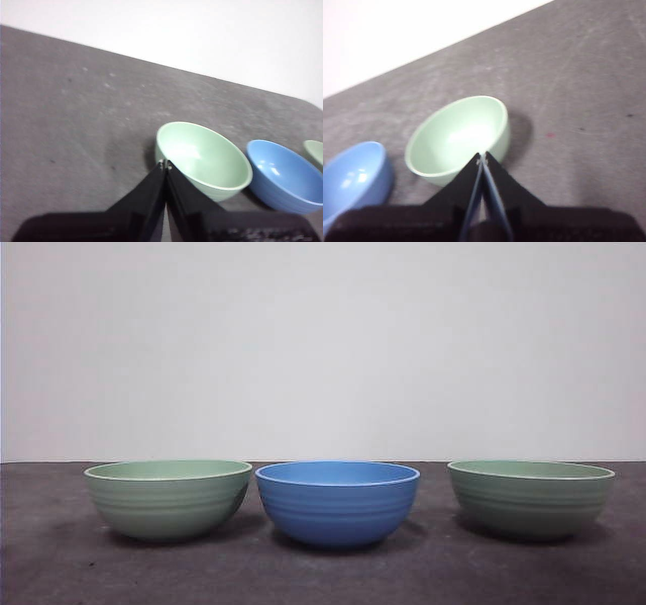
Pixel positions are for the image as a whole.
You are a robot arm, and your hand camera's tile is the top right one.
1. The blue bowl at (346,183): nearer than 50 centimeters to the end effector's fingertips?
Yes
